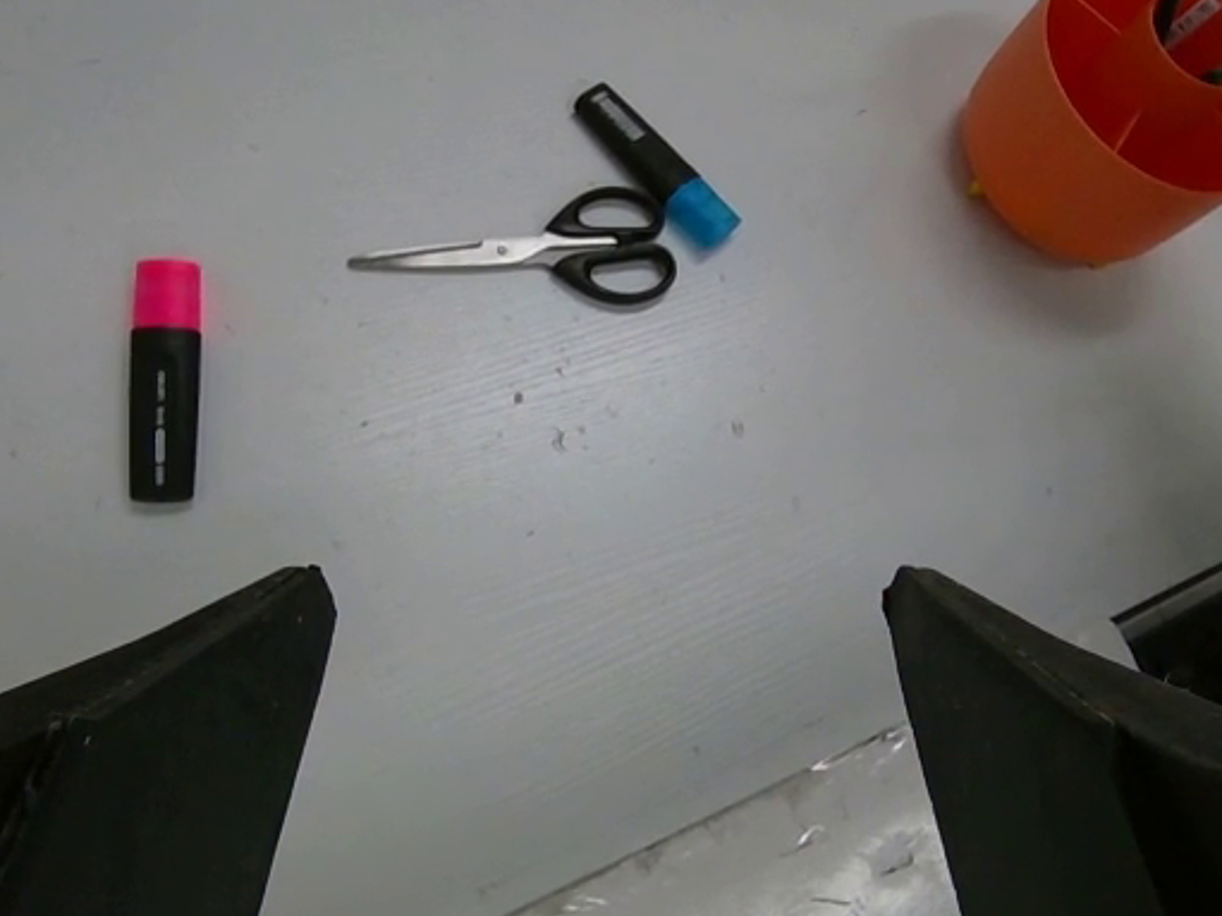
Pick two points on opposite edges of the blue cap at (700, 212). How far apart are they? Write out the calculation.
Physical size ≈ 3.4 cm
Edge pixels: (677, 190), (725, 237)
Size in the image = √((725 − 677)² + (237 − 190)²) = 67 px
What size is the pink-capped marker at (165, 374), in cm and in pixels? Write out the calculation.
Physical size ≈ 10.5 cm
Edge pixels: (165, 259), (165, 501)
Size in the image = 501 − 259 = 242 px
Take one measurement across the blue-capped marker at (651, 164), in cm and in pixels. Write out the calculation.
Physical size ≈ 10.5 cm
Edge pixels: (581, 95), (725, 238)
Size in the image = √((725 − 581)² + (238 − 95)²) = 203 px
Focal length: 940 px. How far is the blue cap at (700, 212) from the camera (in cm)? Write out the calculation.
Distance = focal length × physical size ÷ size in the image = 940 × 3.4 ÷ 67 = 47.7 cm
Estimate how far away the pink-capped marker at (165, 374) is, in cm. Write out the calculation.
Distance = focal length × physical size ÷ size in the image = 940 × 10.5 ÷ 242 = 40.8 cm
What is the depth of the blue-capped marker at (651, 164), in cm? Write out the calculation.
Distance = focal length × physical size ÷ size in the image = 940 × 10.5 ÷ 203 = 48.6 cm
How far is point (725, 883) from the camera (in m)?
0.396
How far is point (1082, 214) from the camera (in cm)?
48.8
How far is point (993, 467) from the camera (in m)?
0.493
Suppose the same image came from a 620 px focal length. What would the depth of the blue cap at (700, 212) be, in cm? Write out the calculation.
Distance = focal length × physical size ÷ size in the image = 620 × 3.4 ÷ 67 = 31.5 cm
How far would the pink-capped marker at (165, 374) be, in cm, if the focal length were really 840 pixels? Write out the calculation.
Distance = focal length × physical size ÷ size in the image = 840 × 10.5 ÷ 242 = 36.4 cm
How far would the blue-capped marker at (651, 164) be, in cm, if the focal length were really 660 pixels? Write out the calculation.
Distance = focal length × physical size ÷ size in the image = 660 × 10.5 ÷ 203 = 34.1 cm
